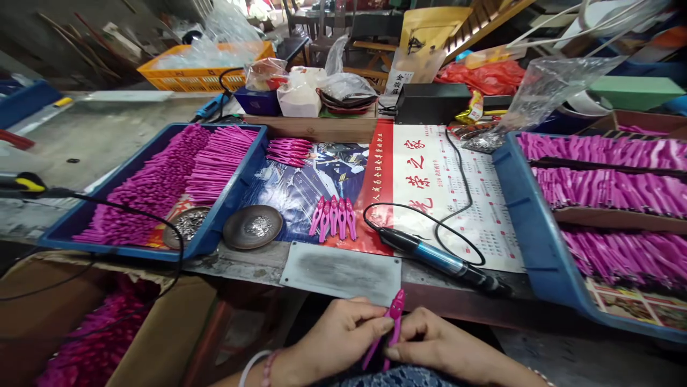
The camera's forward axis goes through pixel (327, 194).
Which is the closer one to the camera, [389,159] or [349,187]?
[349,187]

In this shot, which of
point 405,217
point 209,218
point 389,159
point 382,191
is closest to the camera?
point 209,218

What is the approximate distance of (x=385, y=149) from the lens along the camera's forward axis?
0.469 m

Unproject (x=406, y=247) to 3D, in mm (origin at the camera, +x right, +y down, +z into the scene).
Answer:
(133, 119, 286)

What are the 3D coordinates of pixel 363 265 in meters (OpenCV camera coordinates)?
(0.062, 0.167, 0.297)

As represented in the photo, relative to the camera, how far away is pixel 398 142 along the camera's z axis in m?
0.480

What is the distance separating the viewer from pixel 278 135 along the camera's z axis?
486mm

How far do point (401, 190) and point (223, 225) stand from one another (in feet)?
1.304

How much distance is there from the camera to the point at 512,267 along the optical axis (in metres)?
0.294

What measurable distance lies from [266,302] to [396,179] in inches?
30.36

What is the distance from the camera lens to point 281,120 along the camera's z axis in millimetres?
433

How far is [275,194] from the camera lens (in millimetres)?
404

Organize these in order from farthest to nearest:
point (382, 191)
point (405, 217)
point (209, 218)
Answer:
point (382, 191) → point (405, 217) → point (209, 218)

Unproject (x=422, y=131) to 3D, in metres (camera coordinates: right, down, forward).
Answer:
(0.281, -0.244, 0.501)

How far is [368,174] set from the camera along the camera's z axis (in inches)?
16.59

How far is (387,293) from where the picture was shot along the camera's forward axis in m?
0.269

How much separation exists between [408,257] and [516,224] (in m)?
0.228

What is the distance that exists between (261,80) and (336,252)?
1.605ft

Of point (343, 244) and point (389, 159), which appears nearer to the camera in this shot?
point (343, 244)

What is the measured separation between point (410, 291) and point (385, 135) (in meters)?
0.496

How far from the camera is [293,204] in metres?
0.383

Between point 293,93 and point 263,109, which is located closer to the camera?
point 293,93

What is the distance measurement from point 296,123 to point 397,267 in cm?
47.3
